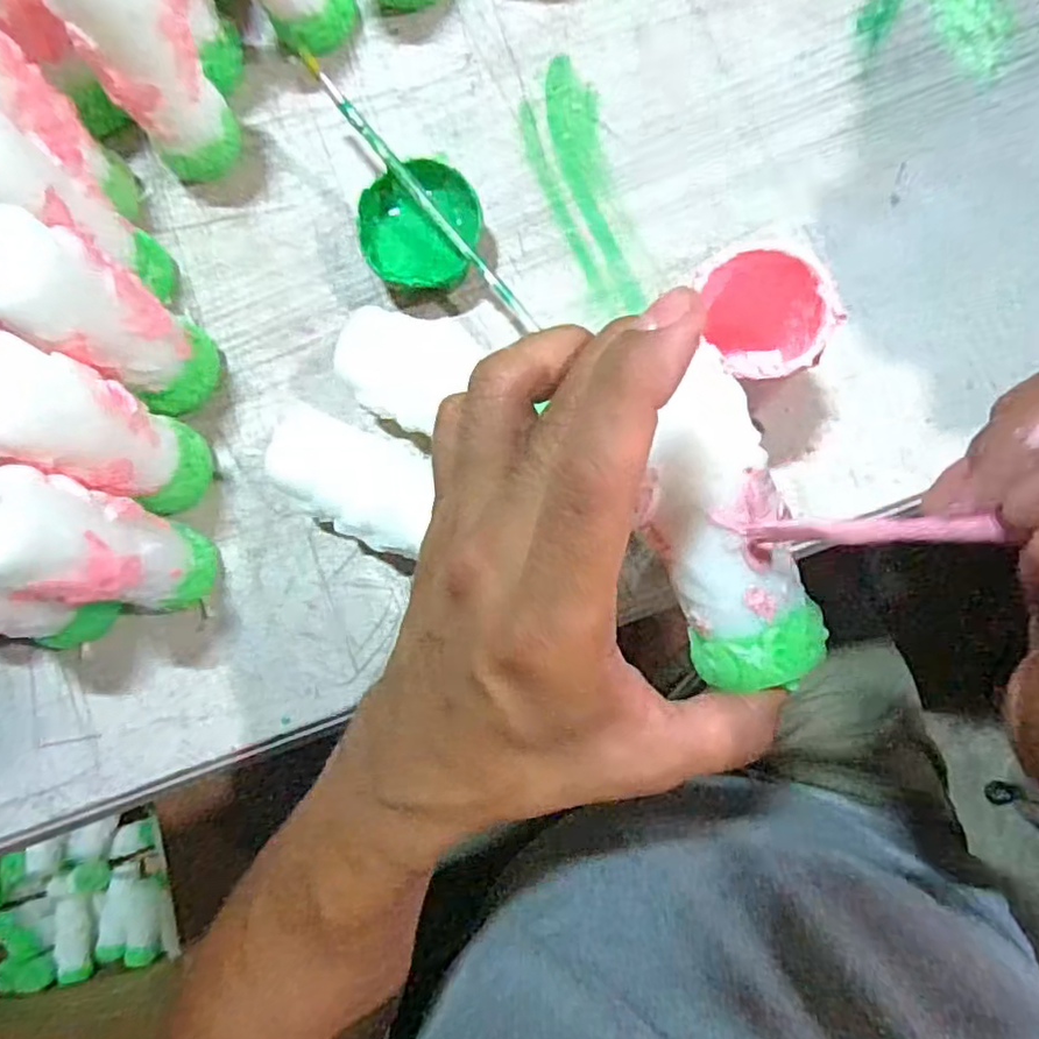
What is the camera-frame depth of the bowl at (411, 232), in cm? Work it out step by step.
Edges: (420, 158), (421, 293)
Physical size across the line of sight ≈ 6.1 cm
Apparent size = √((421 − 420)² + (293 − 158)²) = 135 px
Focal length ≈ 720 px
Depth = focal length × physical size / apparent size = 720 × 6.1 / 135 = 32.5 cm
